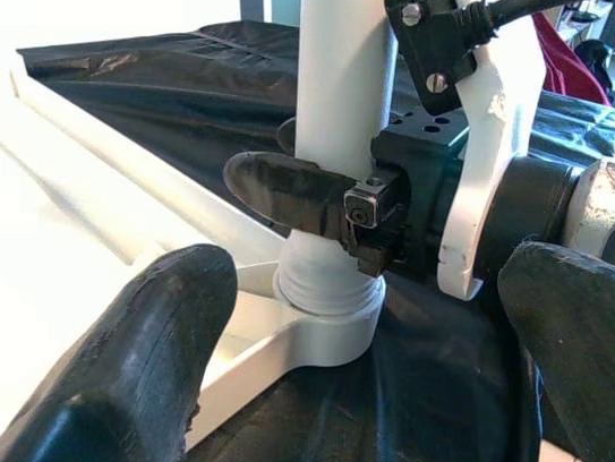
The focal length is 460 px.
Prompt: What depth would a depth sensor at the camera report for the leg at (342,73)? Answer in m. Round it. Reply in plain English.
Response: Its depth is about 0.15 m.

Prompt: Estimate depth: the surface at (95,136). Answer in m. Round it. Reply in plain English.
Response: The surface at (95,136) sits about 0.33 m away.

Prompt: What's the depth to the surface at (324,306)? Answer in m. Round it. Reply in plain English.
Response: Roughly 0.20 m from the viewpoint.

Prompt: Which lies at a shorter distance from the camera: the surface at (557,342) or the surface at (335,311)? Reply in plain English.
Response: Pretty sure it's the surface at (557,342).

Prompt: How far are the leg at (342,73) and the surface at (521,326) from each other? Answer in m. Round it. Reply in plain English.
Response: Roughly 0.10 m in a straight line.

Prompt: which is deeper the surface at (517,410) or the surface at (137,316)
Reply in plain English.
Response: The surface at (517,410) sits farther back.

